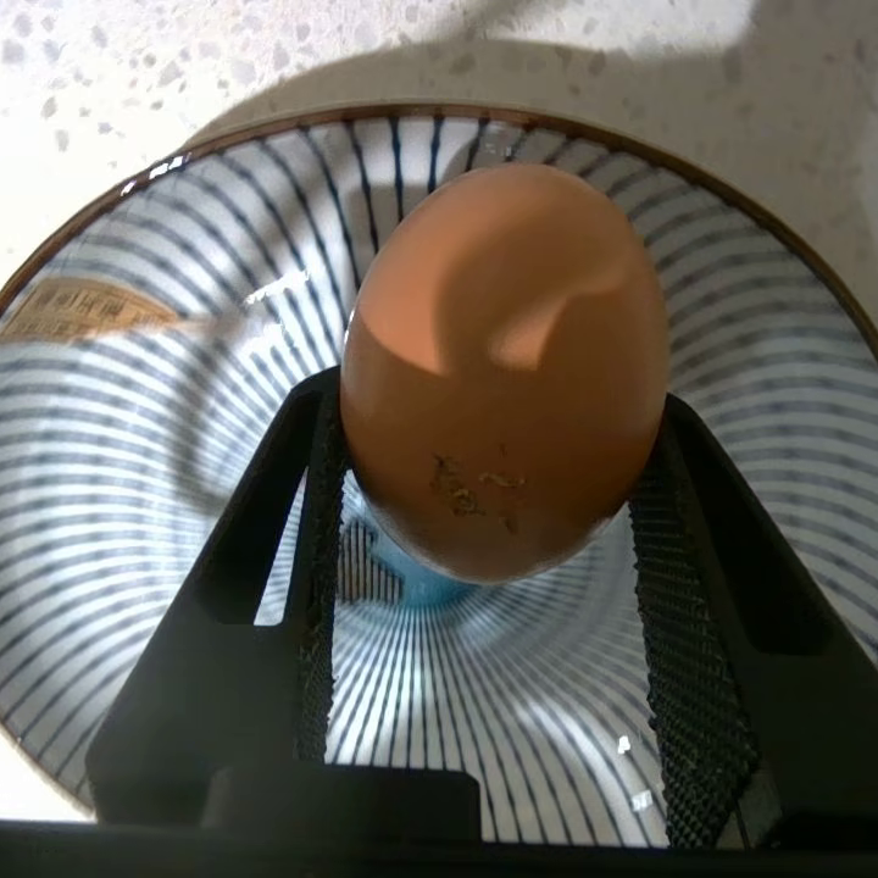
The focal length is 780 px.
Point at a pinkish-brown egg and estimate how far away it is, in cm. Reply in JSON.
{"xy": [501, 366], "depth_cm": 9.3}
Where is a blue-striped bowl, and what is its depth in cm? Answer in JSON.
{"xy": [117, 488], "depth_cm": 16.3}
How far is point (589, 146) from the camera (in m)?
0.131
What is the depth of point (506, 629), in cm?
18.5
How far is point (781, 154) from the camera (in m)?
0.139
